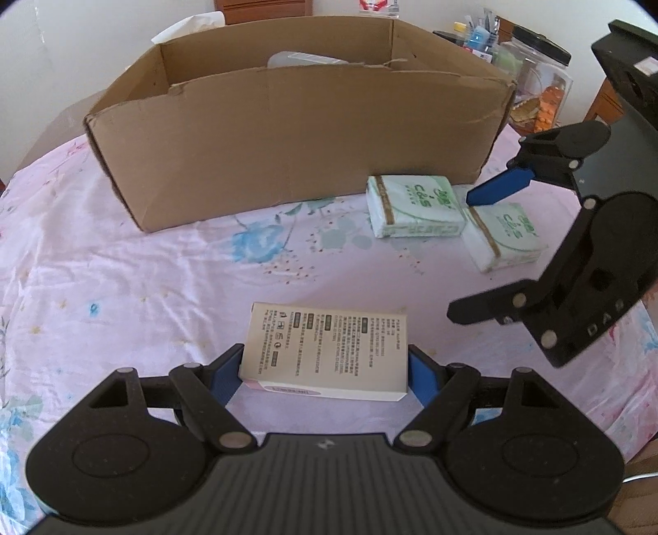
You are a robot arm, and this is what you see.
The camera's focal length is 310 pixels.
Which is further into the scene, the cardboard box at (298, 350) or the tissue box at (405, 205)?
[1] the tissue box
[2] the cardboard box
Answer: 1
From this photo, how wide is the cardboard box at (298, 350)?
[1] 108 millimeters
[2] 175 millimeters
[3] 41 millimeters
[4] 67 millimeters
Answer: 3
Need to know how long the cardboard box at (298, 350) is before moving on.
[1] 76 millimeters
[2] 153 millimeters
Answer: 1
